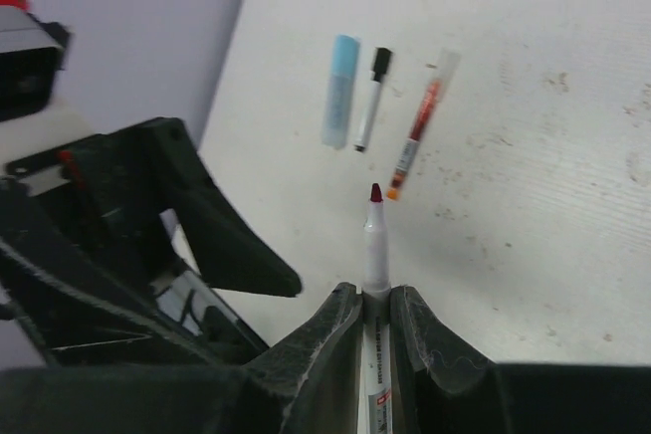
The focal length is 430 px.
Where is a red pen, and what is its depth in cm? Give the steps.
Location: (415, 134)
Edge pixels: (388, 195), (452, 53)
Apparent span = sqrt((452 - 388)^2 + (195 - 53)^2) = 156 px
True span ≈ 14.1 cm
Distance = focal length * true span / apparent span = 430 * 14.1 / 156 = 38.9 cm
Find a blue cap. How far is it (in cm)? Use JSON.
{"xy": [344, 57], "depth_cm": 45.7}
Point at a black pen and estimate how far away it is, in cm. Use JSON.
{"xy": [372, 95], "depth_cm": 43.9}
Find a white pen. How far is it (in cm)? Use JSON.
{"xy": [375, 249], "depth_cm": 13.6}
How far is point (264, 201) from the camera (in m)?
0.547
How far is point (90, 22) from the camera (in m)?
0.538
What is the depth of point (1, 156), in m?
0.190
